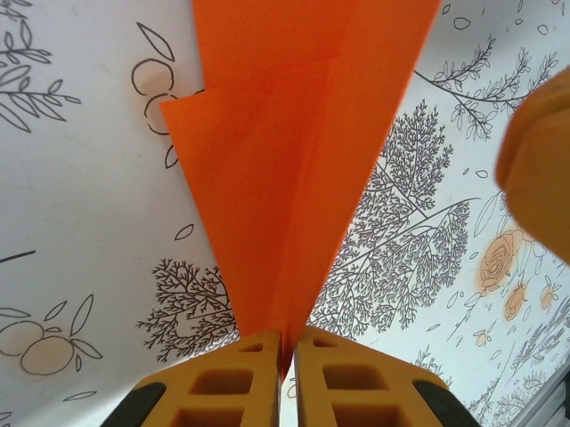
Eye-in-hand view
the point at (252, 206) depth value ... 3.7 inches
the flower-printed table at (89, 205) depth ... 3.0 inches
the flower-printed table at (89, 205) → the point at (379, 170) length ... 3.4 inches
the point at (478, 52) to the point at (252, 206) dist ... 4.0 inches
the point at (119, 313) distance from the point at (72, 404) ... 1.0 inches
